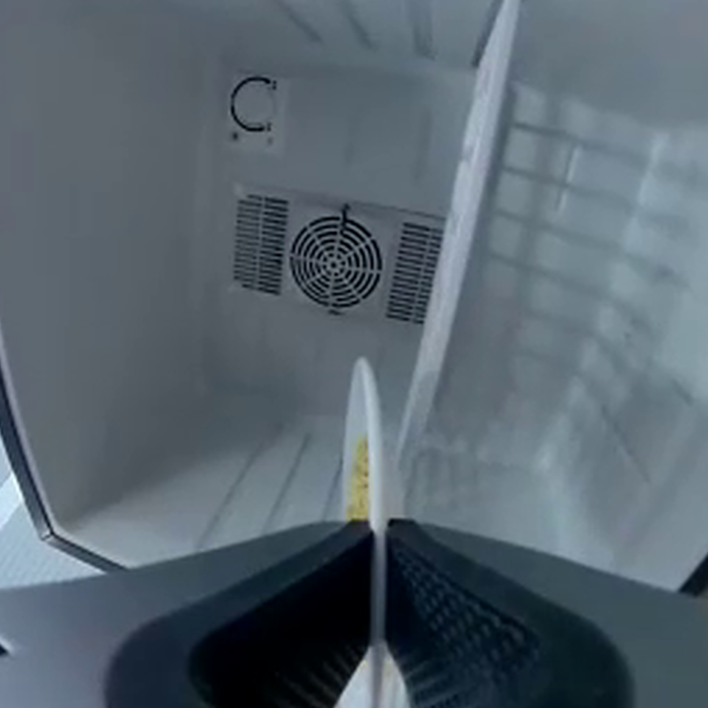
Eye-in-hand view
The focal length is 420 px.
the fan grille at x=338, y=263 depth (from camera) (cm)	35.2
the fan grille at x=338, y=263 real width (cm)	8.4
